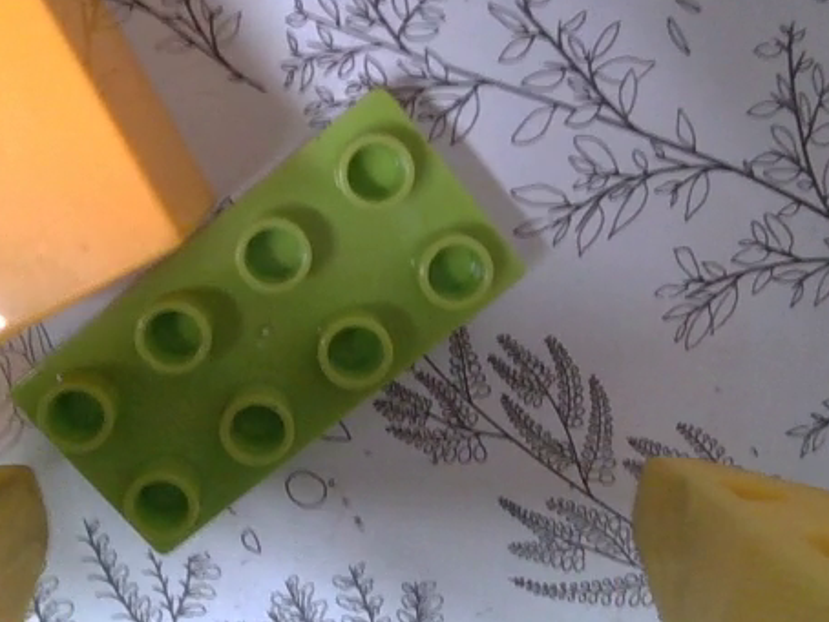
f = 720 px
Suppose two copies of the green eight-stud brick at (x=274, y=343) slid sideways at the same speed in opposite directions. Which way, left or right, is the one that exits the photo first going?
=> left
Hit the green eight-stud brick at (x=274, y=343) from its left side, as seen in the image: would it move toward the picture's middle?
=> yes
